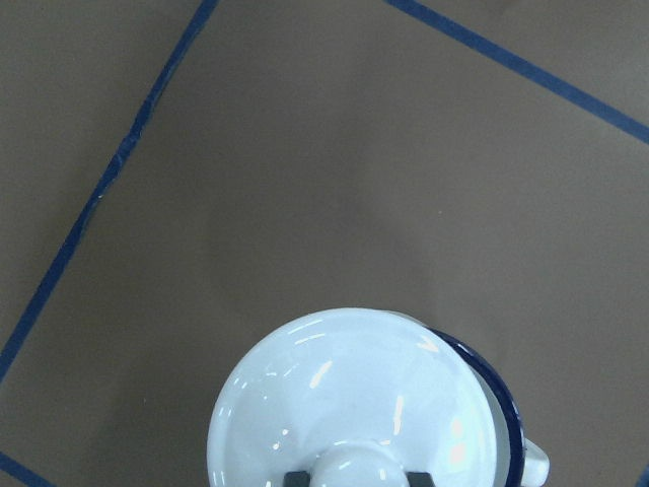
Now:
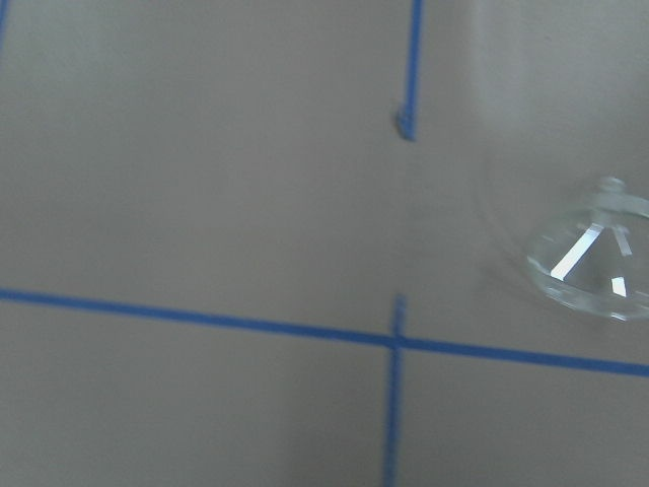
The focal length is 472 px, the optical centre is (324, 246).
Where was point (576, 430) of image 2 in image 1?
[443, 120]
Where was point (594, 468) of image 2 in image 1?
[445, 170]
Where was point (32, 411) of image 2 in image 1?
out of view
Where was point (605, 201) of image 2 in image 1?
out of view
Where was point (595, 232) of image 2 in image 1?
out of view
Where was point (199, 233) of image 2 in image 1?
out of view
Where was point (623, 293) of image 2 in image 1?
out of view
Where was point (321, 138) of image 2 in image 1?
out of view
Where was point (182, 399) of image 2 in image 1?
out of view
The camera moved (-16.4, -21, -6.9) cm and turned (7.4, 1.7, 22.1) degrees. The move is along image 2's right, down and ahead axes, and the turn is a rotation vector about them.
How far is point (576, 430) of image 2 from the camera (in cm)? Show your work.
Match in image 1: (443, 120)
Lens distortion: small
Corrected for the turn = (443, 120) rotated by (-7.4, -1.7, -22.1) degrees = (383, 151)
Parallax in y = 151 − 430 = -279 px
Pixels from centre = 151 − 246 = -95 px
Depth = (focal length × move down − pixels from centre × move ahead) ÷ parallax = (472 × (-21) − (-95) × (-6.9)) ÷ (-279) = (-9912 − 655.5) ÷ (-279) = -10567.5 ÷ (-279) = 37.9 cm
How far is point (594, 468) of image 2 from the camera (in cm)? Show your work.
Match in image 1: (445, 170)
Lens distortion: small
Corrected for the turn = (445, 170) rotated by (-7.4, -1.7, -22.1) degrees = (403, 194)
Parallax in y = 194 − 468 = -274 px
Pixels from centre = 194 − 246 = -52 px
Depth = (focal length × move down − pixels from centre × move ahead) ÷ parallax = (472 × (-21) − (-52) × (-6.9)) ÷ (-274) = (-9912 − 358.8) ÷ (-274) = -10270.8 ÷ (-274) = 37.5 cm
